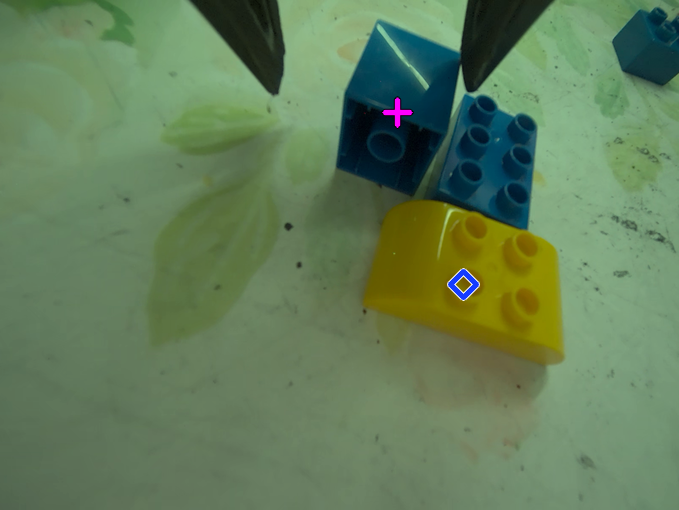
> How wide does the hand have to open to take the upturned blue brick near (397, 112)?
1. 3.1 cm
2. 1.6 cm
1
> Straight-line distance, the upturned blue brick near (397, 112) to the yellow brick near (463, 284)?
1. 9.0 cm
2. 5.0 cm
2
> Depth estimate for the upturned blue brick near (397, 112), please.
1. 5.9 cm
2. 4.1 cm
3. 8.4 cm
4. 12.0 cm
3
